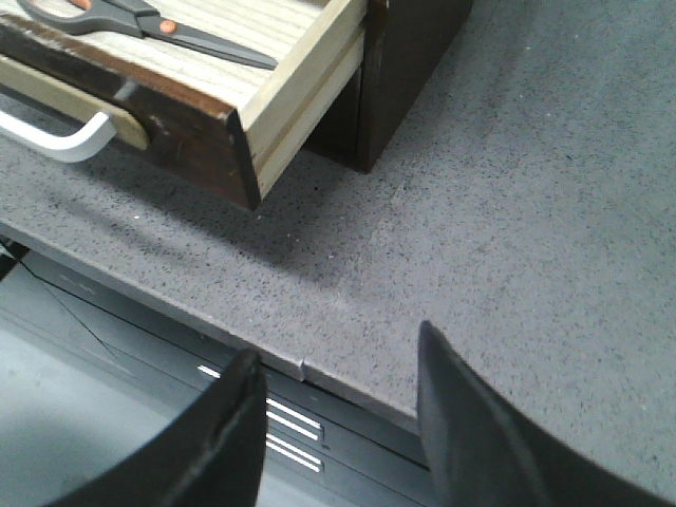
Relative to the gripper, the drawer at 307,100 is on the left.
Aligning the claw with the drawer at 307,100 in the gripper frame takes 20 millimetres left and 42 millimetres up.
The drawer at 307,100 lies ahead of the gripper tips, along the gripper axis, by 206 millimetres.
